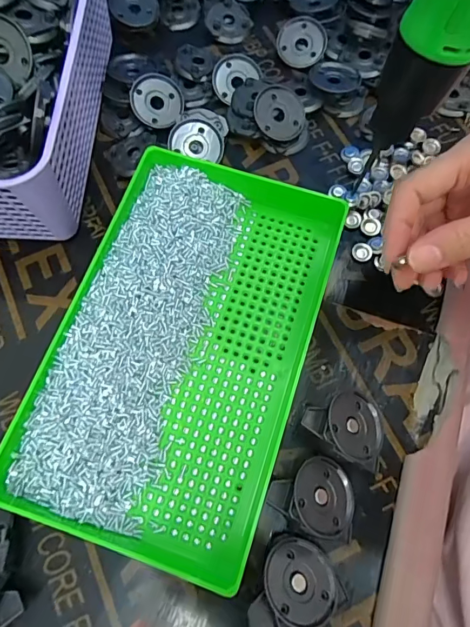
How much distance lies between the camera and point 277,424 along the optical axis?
0.878 ft

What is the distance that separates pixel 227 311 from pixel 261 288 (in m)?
0.03

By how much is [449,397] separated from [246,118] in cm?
25.6

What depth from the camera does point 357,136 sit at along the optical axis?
35.2 cm

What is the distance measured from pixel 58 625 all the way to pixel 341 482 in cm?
18.3

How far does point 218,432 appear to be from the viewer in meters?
0.27

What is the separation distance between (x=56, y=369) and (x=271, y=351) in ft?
0.44

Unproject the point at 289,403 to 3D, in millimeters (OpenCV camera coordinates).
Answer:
(35, 58, 273)

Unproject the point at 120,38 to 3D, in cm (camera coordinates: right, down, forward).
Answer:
(-10.4, -25.0, 38.5)

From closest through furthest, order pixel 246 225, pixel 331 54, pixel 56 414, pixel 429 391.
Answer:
pixel 56 414, pixel 429 391, pixel 246 225, pixel 331 54

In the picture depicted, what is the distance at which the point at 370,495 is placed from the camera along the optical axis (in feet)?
0.88

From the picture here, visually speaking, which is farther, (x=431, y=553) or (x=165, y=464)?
(x=431, y=553)

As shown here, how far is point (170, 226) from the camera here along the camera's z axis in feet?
0.93

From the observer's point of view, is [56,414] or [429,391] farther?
[429,391]

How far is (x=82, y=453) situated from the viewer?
0.24 meters

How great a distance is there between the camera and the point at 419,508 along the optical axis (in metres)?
0.31

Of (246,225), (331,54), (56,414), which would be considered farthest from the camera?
(331,54)

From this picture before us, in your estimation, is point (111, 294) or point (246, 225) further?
point (246, 225)

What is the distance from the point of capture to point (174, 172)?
303mm

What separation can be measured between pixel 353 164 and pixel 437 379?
6.97 inches

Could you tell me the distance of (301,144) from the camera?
1.142 ft

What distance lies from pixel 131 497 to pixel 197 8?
1.373 feet

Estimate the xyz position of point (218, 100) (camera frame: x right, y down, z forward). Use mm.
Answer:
(-14, -181, 360)
